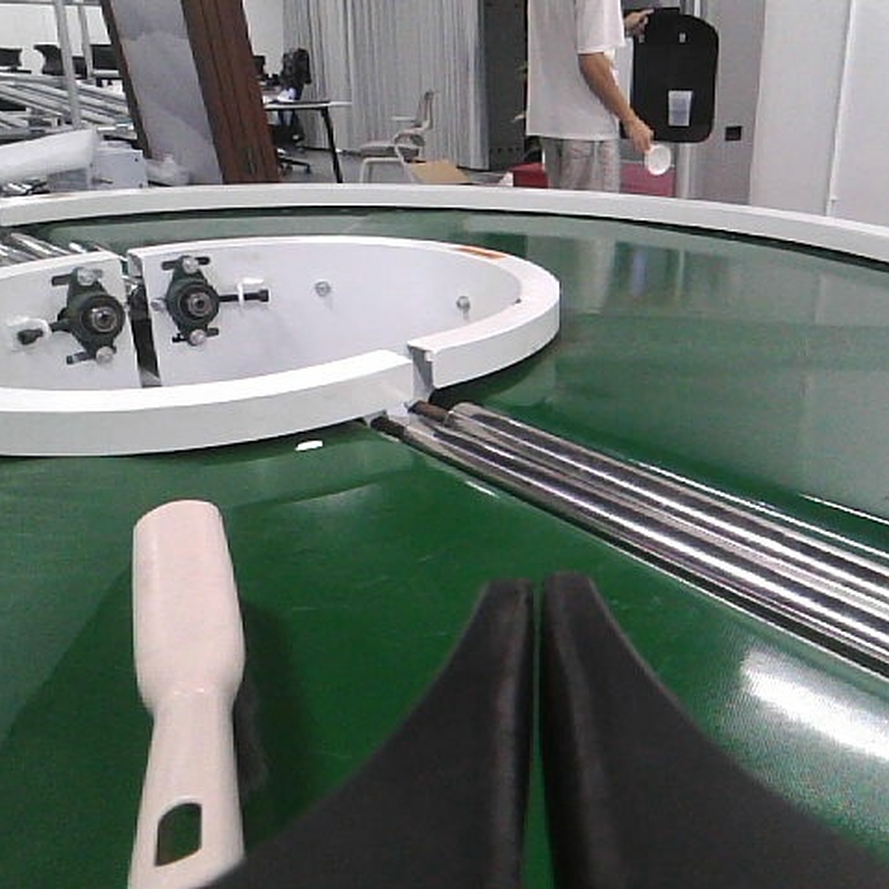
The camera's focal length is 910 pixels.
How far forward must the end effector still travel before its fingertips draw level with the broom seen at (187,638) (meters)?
About 0.18 meters.
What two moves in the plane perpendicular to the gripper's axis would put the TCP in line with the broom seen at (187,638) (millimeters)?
Move 120 millimeters left and 121 millimeters down.
